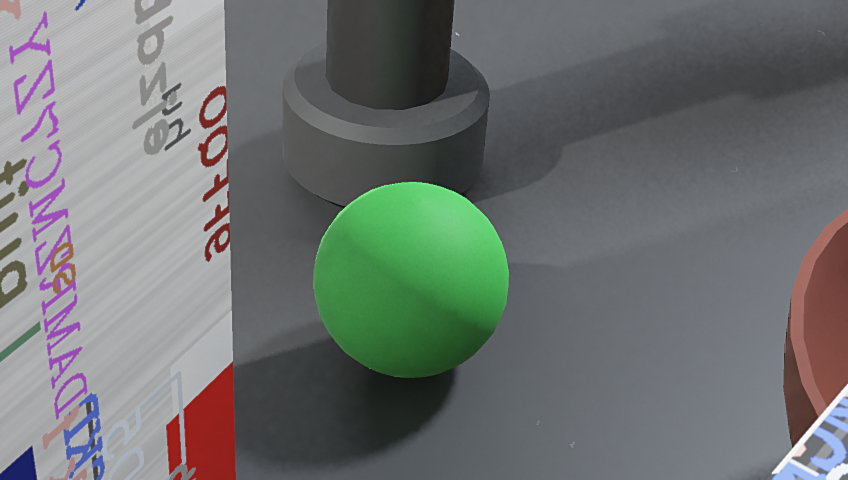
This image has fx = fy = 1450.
**Question:** What's the distance between the ball @ <411, 279> and the spot at pixel <165, 48>? Tell me briefly.
**Answer:** roughly 0.12 m

**Question:** What's the distance between the spot at pixel <798, 296> and the spot at pixel <138, 182>? Tell me briefly.
**Answer:** roughly 0.16 m

**Question:** What's the distance between the spot at pixel <109, 337> and the spot at pixel <4, 99>? Tell me briefly.
**Answer:** roughly 0.07 m

**Question:** What's the distance between the spot at pixel <82, 235> and the spot at pixel <526, 355>? Tell me briefly.
**Answer:** roughly 0.19 m

**Question:** How far is the spot at pixel <138, 182> from where the picture was taken? Tell me briefly.
**Answer:** It's about 0.30 m away.

**Question:** Estimate the distance from the camera to the ball @ <411, 279>. Tell me briefly.
**Answer:** About 0.39 m.

**Question:** Tell me if the spot at pixel <4, 99> is beyond 0.1 m from the camera.
**Answer:** yes

**Question:** Find out if the spot at pixel <82, 235> is farther than 0.5 m from the camera
**Answer:** no

